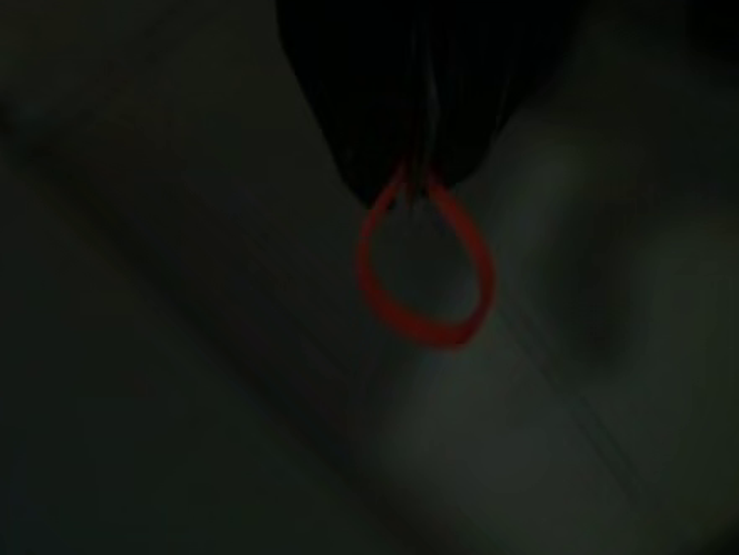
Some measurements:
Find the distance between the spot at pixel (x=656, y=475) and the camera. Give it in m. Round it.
0.85
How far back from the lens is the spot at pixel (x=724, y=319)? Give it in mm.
817
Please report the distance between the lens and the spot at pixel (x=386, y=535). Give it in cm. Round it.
75
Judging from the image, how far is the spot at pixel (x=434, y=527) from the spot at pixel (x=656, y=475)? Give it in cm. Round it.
29
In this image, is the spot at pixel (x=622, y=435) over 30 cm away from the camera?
yes
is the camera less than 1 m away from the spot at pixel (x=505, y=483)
yes
